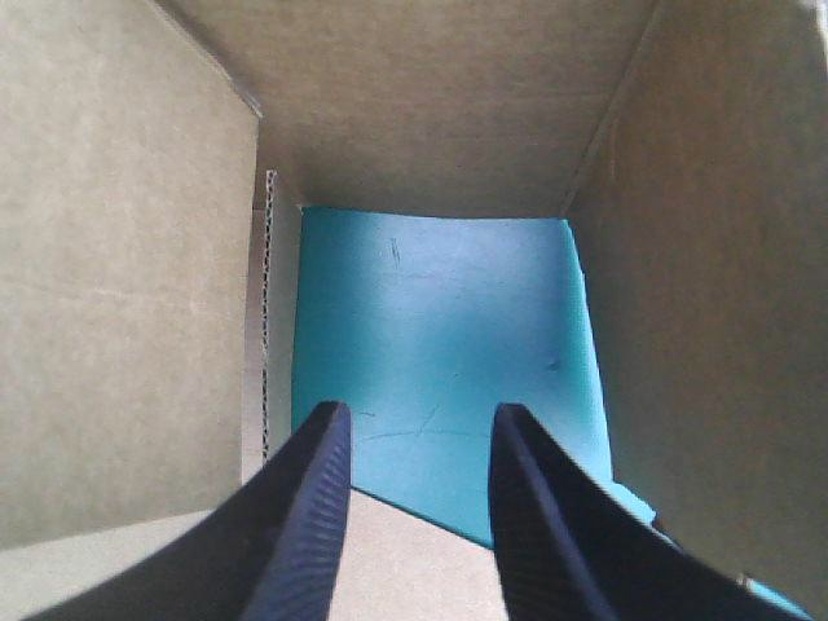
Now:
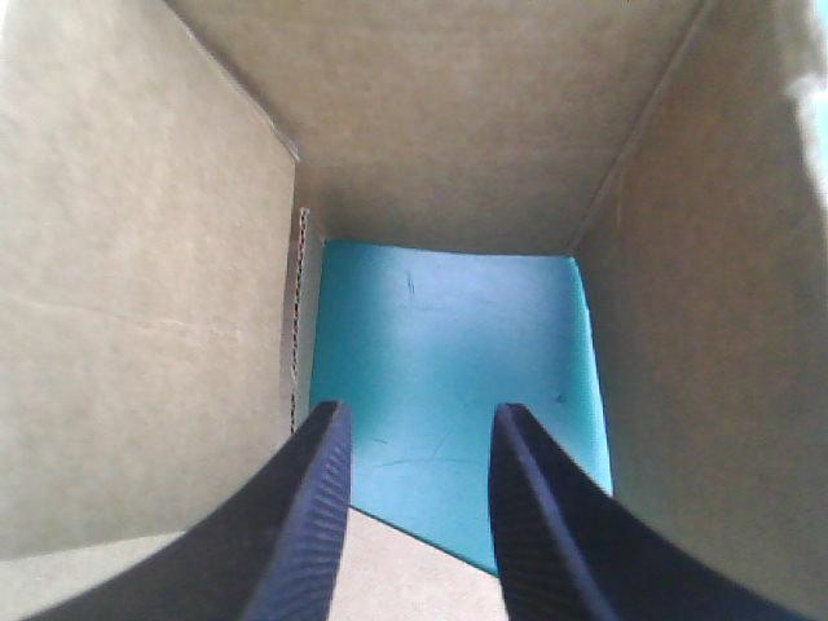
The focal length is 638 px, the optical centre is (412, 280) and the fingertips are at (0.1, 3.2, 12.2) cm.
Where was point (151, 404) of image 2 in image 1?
[80, 385]
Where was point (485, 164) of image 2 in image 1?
[466, 117]
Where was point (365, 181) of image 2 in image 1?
[337, 140]
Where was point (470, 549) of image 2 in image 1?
[463, 522]
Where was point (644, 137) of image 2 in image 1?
[637, 82]
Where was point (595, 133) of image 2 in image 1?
[583, 77]
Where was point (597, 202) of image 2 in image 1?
[588, 157]
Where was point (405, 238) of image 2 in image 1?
[386, 203]
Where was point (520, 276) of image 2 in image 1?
[511, 239]
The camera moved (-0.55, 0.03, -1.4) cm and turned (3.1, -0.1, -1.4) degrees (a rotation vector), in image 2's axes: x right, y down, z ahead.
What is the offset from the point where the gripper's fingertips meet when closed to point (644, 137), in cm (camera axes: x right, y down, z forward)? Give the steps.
Match in image 1: (637, 82)
Lens distortion: small
Without the rotation = (637, 82) rotated by (-3.1, 0.1, 1.4) degrees = (639, 125)
Parallax in y = 125 − 137 = -12 px
Pixels from centre = 125 − 280 = -155 px
Depth = (focal length × move down − pixels from centre × move ahead) ÷ parallax = (638 × 0.03 − (-155) × (-1.4)) ÷ (-12) = (19.14 − 217) ÷ (-12) = -197.86 ÷ (-12) = 16.5 cm
Right of the camera = (x − centre x) × depth ÷ focal length = (644 − 412) × 16.5 ÷ 638 = 6.0 cm
Down from the camera = (y − centre y) × depth ÷ focal length = (137 − 280) × 16.5 ÷ 638 = -3.7 cm
Offset = (right, down, depth) − fingertips = (6.0, -3.7, 16.5) − (0.1, 3.2, 12.2) = (5.9, -6.9, 4.3) cm
Would the fingertips close on that exact spot? no
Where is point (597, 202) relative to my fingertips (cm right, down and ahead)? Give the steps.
Match in image 1: (588, 157)
Lens distortion: small
Without the rotation = (588, 157) rotated by (-3.1, 0.1, 1.4) degrees = (590, 197)
Parallax in x = 590 − 597 = -7 px, too small to triangulate
Estimated depth ≈ 21.4 cm
Right of the camera = (x − centre x) × depth ÷ focal length = (597 − 412) × 21.4 ÷ 638 = 6.2 cm
Down from the camera = (y − centre y) × depth ÷ focal length = (202 − 280) × 21.4 ÷ 638 = -2.6 cm
Offset = (right, down, depth) − fingertips = (6.2, -2.6, 21.4) − (0.1, 3.2, 12.2) = (6.1, -5.8, 9.2) cm
Would the fingertips close on that exact spot? no
